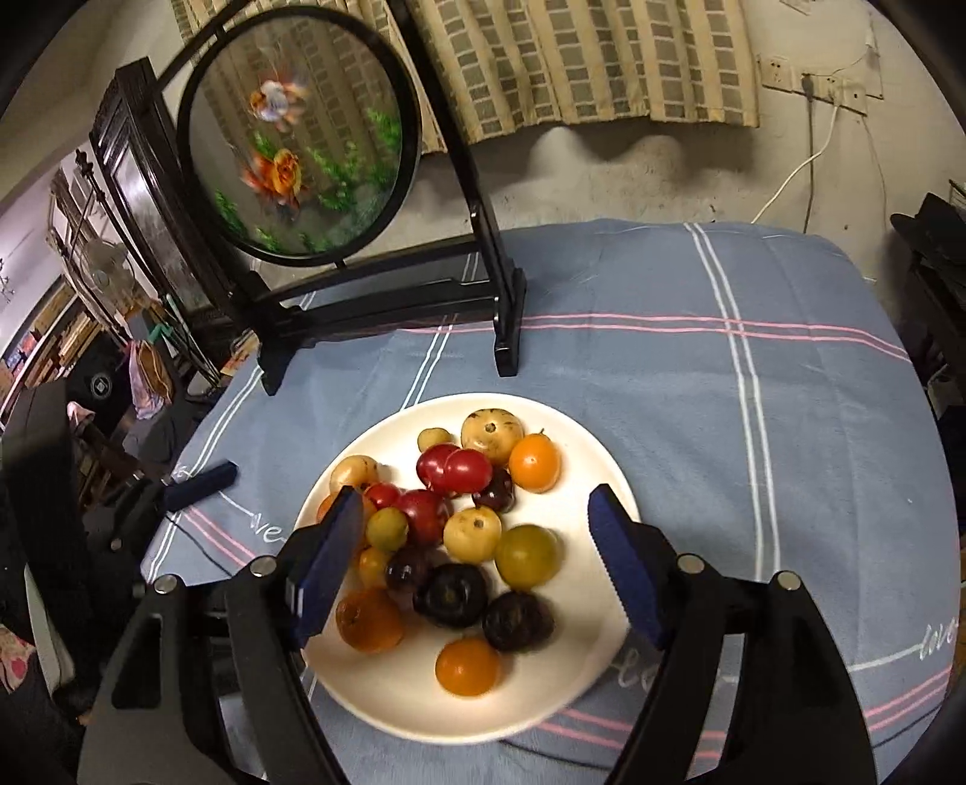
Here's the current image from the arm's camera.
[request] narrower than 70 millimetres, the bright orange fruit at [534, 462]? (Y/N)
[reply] Y
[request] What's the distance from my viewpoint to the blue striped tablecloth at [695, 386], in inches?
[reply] 10.3 inches
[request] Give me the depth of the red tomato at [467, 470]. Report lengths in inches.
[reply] 9.6 inches
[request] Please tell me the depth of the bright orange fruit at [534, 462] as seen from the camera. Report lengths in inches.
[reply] 9.5 inches
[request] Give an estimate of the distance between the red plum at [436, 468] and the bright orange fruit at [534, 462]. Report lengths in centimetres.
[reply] 6.8 centimetres
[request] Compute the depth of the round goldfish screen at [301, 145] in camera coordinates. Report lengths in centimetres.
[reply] 26.4 centimetres
